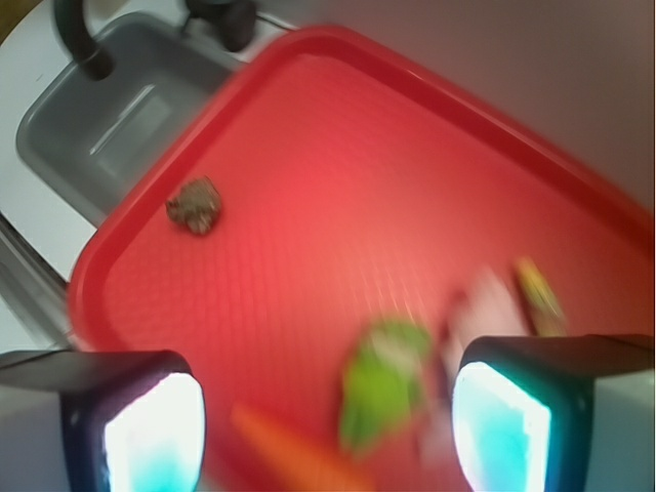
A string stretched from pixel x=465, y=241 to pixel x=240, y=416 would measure 18 cm.
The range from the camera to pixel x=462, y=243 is 22 cm.
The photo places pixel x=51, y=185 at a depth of 27 cm.
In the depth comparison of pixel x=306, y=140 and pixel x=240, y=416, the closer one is pixel x=240, y=416.
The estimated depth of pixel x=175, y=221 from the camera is 24 cm.
